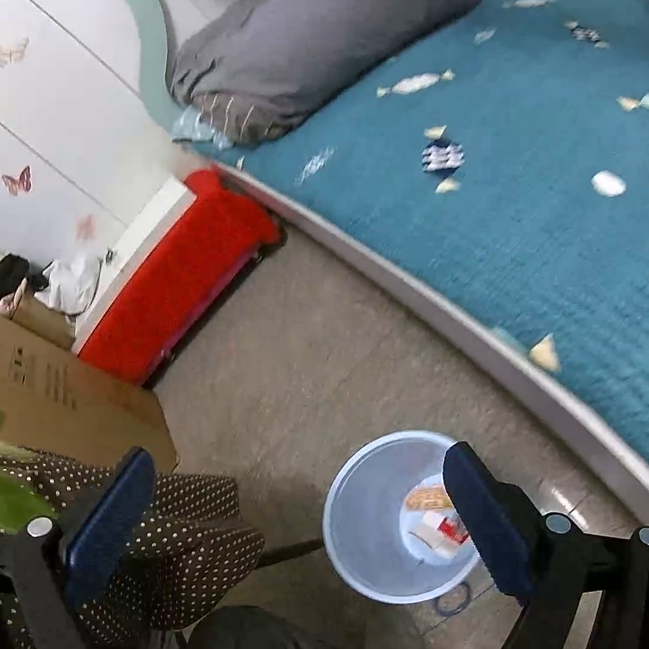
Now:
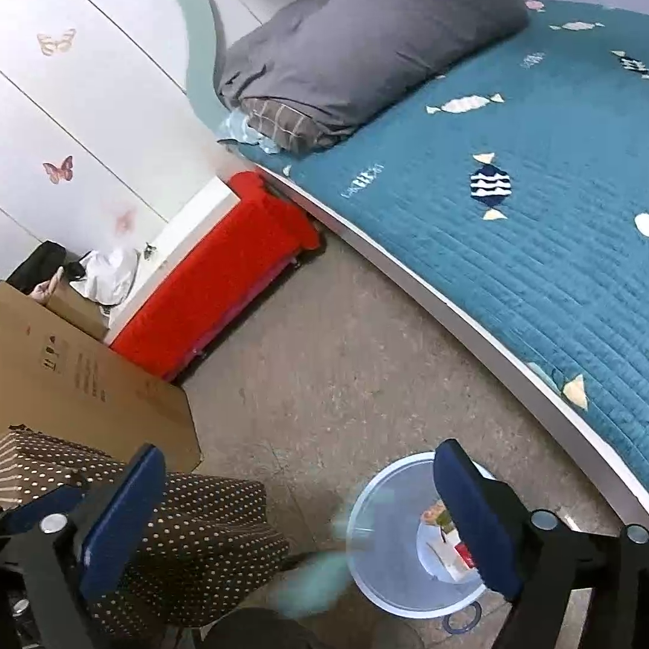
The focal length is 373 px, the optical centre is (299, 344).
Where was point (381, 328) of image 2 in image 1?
[346, 314]
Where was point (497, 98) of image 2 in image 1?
[448, 74]
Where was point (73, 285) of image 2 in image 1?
[37, 296]
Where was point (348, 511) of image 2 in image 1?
[323, 497]
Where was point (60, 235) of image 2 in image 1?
[22, 248]
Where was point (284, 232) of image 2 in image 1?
[243, 228]
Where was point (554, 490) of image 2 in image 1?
[535, 464]
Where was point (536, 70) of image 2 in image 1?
[487, 45]
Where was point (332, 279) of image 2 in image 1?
[295, 270]
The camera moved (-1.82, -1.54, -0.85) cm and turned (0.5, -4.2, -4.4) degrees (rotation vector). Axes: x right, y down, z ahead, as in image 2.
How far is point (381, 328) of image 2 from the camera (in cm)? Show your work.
Same point in image 1: (346, 314)
Lens distortion: small
Corrected for the turn = (346, 314) rotated by (-0.5, 4.2, 4.4) degrees = (376, 322)
Parallax in y = 322 - 328 = -6 px, too small to triangulate
Depth ≈ 101.4 cm
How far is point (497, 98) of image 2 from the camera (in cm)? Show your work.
Same point in image 1: (448, 74)
Lens distortion: too large to triangulate
Depth ≈ 54.7 cm
